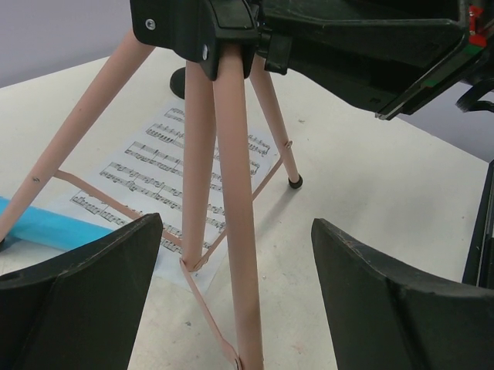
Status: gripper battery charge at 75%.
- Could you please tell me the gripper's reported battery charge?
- 75%
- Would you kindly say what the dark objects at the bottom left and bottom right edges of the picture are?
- They are the two black fingers of the gripper.
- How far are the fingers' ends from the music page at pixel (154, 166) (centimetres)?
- 29.8 centimetres
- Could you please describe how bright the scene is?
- Evenly and fairly brightly lit
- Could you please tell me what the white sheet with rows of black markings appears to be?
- A page of sheet music
